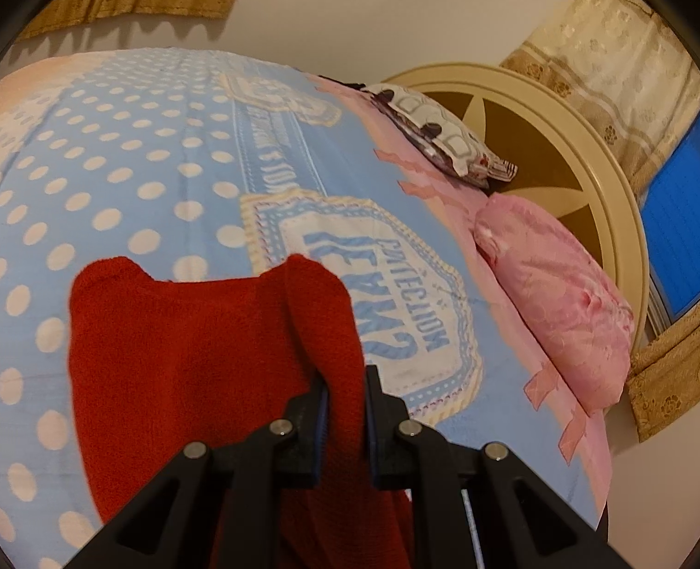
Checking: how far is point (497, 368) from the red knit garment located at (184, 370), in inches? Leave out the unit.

14.9

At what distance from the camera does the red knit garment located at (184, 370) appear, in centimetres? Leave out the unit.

13.0

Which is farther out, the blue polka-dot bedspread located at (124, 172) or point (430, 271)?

point (430, 271)

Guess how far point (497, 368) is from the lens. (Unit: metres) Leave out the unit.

0.348

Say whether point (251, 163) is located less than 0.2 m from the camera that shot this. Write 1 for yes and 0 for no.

0

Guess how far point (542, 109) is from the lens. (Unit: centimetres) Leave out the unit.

73.3

